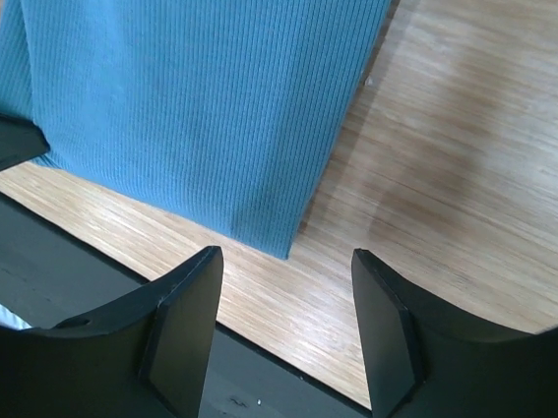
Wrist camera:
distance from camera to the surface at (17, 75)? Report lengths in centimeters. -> About 16.0 centimeters
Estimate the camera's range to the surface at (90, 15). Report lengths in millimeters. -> About 150 millimeters
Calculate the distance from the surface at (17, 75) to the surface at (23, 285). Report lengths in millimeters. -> About 186 millimeters
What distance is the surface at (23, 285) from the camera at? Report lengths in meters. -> About 0.286 meters
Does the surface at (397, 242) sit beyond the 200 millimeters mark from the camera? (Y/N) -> N
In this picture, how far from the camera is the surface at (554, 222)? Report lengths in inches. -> About 4.8 inches
